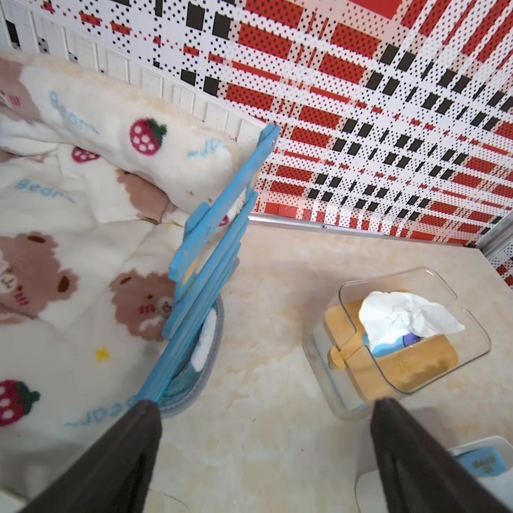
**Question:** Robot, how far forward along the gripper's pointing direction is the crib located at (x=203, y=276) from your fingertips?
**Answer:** It's 0.133 meters.

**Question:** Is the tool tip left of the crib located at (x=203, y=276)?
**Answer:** No.

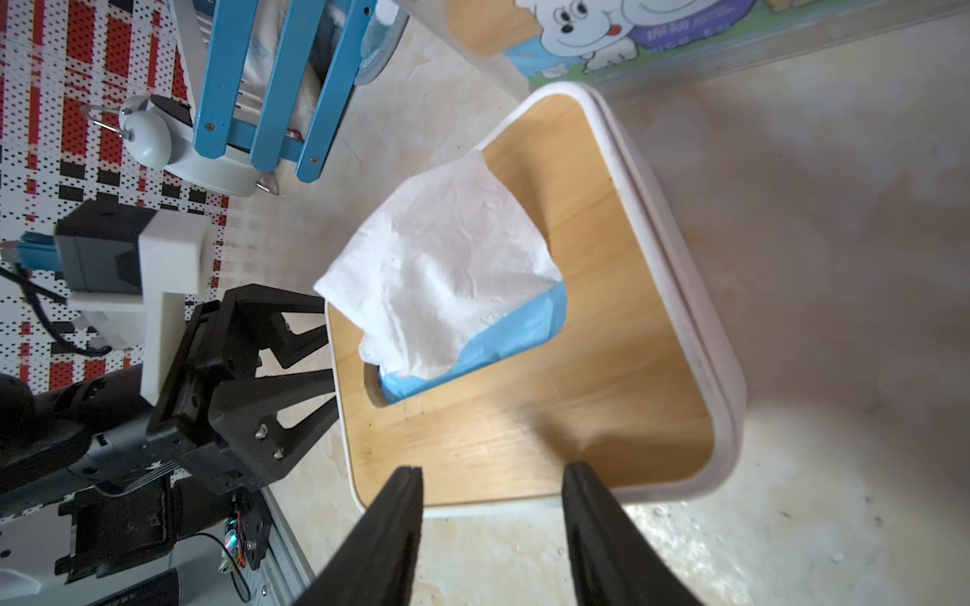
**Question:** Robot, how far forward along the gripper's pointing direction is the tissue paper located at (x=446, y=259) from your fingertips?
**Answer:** It's 0.042 meters.

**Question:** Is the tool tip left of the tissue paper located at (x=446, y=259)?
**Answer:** No.

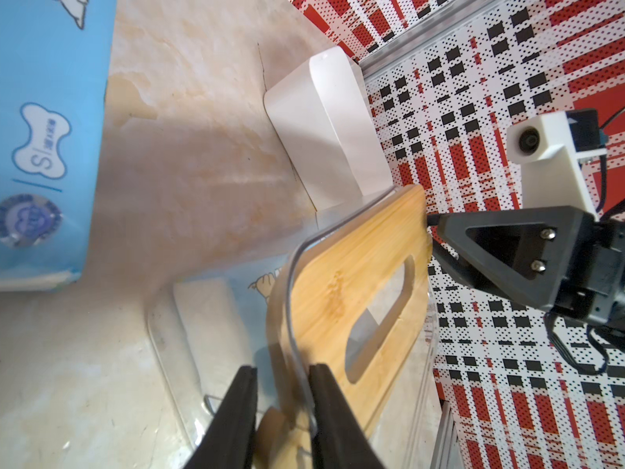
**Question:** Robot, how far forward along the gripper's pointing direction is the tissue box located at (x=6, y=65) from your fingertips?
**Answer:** It's 0.031 meters.

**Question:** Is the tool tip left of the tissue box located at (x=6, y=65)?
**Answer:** No.

